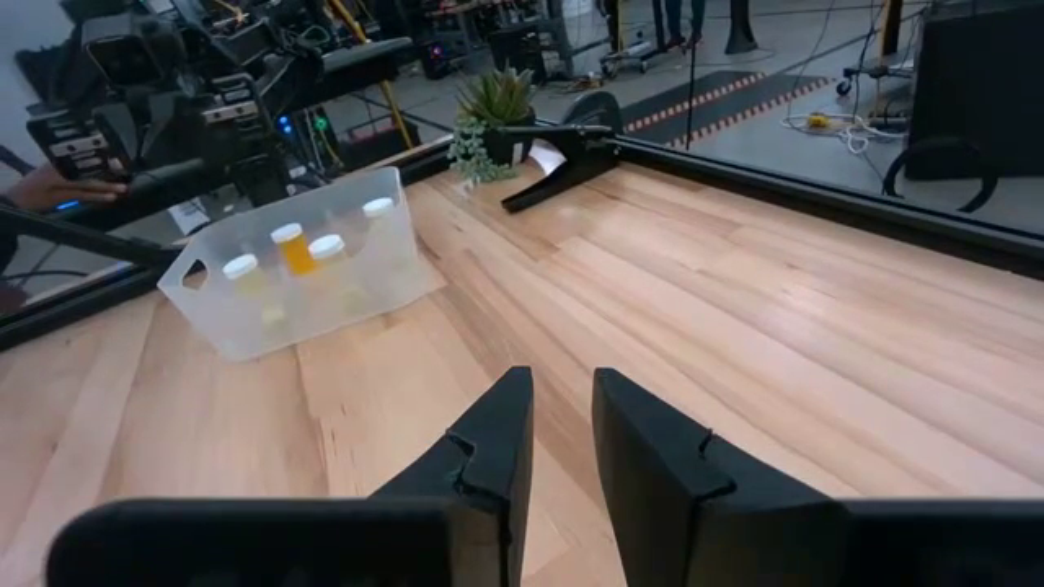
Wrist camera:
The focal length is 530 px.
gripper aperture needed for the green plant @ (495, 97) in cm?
approximately 6.5 cm
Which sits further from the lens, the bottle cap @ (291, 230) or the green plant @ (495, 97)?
the green plant
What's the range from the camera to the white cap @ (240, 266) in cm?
approximately 42.1 cm
